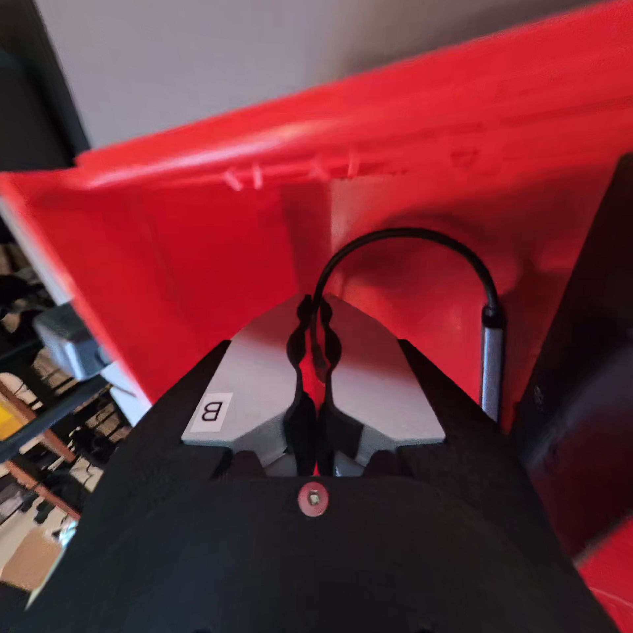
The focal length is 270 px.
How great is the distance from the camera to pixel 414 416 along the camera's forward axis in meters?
0.068

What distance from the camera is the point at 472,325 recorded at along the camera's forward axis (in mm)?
135

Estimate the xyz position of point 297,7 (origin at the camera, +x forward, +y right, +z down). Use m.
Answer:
(0.102, -0.007, -0.118)

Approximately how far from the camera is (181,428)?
66mm

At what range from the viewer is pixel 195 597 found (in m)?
0.039

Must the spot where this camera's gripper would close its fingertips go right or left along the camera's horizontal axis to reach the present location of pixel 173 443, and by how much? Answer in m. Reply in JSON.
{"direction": "left", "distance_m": 0.033}

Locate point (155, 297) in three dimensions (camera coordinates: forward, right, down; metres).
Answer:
(0.094, -0.057, -0.007)

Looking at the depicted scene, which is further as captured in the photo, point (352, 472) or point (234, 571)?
point (352, 472)

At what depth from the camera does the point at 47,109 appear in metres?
0.178

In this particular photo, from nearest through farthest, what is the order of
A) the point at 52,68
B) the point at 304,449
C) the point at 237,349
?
1. the point at 237,349
2. the point at 304,449
3. the point at 52,68

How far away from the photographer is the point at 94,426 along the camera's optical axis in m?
2.590

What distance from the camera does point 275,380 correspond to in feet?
0.259

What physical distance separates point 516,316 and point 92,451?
2.661 metres

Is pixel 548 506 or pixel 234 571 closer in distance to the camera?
pixel 234 571

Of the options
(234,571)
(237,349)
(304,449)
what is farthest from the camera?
(304,449)

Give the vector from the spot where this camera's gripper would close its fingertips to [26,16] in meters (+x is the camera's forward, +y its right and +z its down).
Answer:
(0.006, -0.163, -0.160)

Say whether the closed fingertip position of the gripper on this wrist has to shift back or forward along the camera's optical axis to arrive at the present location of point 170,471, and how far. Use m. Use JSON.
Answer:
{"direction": "back", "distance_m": 0.086}

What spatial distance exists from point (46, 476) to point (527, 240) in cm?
234.4

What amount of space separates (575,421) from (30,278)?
8.030 ft

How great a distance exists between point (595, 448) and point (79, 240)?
0.154 metres

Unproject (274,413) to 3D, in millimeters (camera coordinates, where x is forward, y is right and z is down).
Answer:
(69, -11, 25)

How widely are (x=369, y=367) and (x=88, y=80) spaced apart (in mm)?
227

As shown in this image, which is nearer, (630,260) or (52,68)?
(630,260)

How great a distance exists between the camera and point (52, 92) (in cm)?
17.1

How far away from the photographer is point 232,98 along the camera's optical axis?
12.9cm

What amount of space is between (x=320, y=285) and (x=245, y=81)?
99 mm

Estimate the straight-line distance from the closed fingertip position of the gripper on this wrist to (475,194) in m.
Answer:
0.084
